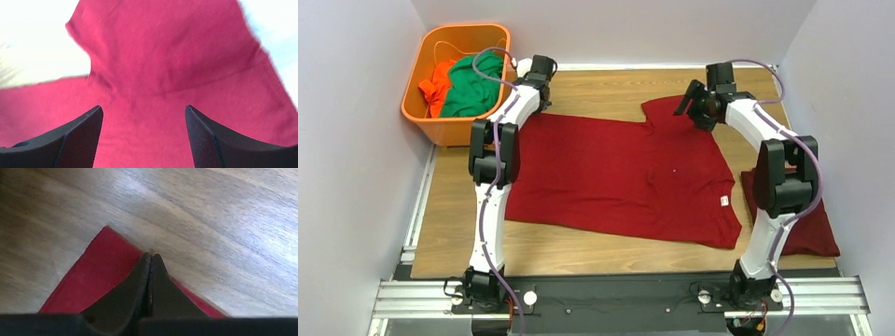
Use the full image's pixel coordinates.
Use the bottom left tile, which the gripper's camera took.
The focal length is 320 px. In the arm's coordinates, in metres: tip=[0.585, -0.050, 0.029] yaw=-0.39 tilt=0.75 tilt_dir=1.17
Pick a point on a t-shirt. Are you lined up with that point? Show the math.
T-shirt: pixel (94, 278)
Going straight down, the gripper lands at: (151, 259)
Error right in the picture ≈ -0.028 m
Error up in the picture ≈ -0.009 m
Picture right, in the arm's axes = (cos(yaw), sin(yaw)) = (cos(-0.39), sin(-0.39)) = (0.925, -0.380)
Picture up, in the arm's axes = (-sin(yaw), cos(yaw)) = (0.380, 0.925)
Move = error right * picture right + error up * picture up = -0.028 * (0.925, -0.380) + (-0.009) * (0.380, 0.925) = (-0.029, 0.002) m
New position = tip + move = (0.585, -0.050) + (-0.029, 0.002) = (0.556, -0.048) m
Distance to move = sqrt((-0.029)^2 + 0.002^2) = 0.029 m
Lined up (within 0.02 m)? 0.029 >= 0.02, so no
